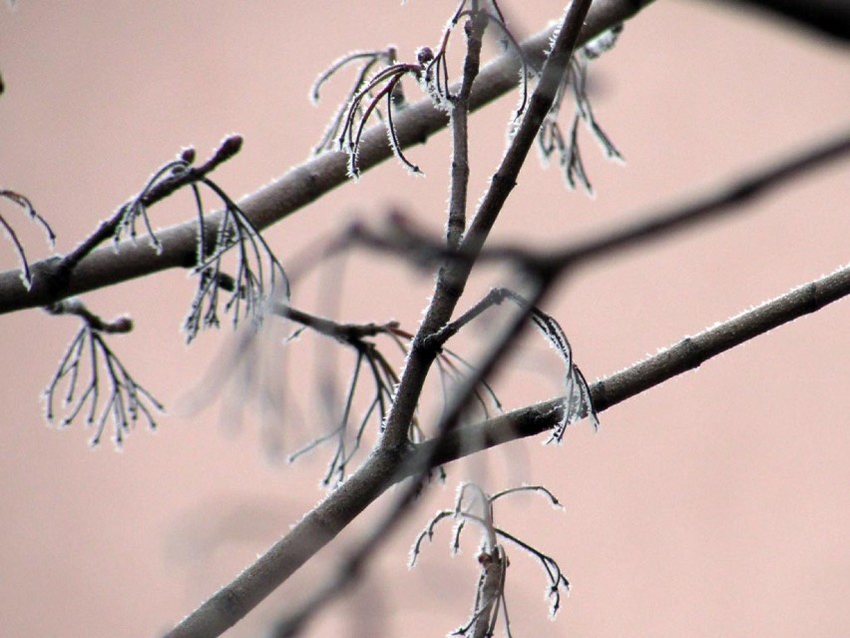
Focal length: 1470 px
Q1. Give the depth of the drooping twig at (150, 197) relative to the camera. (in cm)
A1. roughly 39.6 cm

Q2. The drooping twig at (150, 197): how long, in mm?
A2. roughly 60 mm

